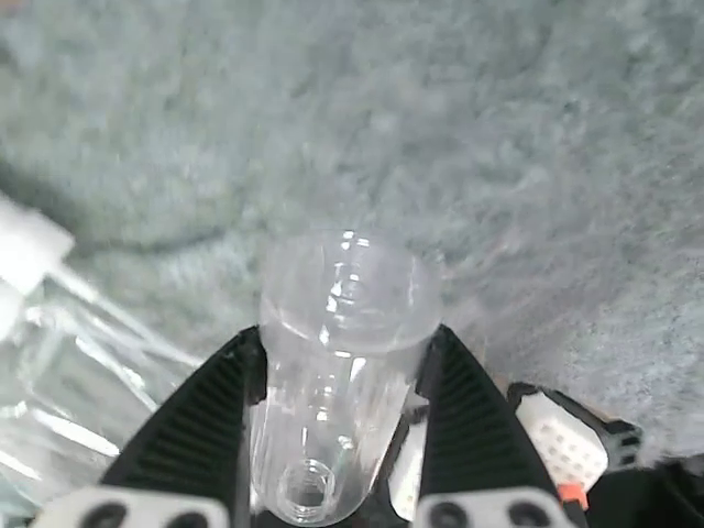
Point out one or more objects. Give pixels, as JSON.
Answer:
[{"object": "topless bottle", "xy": [347, 319]}]

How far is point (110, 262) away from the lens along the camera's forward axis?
0.18 meters

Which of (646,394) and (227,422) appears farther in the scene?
(646,394)

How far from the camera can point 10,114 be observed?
156mm

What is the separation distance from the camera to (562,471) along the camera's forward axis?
25.7cm

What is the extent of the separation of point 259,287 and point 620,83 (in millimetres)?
146

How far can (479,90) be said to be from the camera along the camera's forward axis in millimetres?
162

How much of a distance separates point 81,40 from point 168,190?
1.98 inches

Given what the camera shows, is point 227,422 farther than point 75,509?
Yes

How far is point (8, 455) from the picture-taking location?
22.8cm

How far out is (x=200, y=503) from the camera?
76 mm

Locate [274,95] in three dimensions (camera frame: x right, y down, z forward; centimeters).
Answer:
(-2.8, -5.4, 15.7)

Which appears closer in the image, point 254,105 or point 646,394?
point 254,105

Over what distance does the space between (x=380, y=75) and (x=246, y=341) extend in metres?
0.09

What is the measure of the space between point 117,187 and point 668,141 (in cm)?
19.3

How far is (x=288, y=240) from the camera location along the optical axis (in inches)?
7.22

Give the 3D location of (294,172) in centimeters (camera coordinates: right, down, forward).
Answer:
(-2.4, -3.2, 17.1)

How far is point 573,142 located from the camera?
0.570 feet
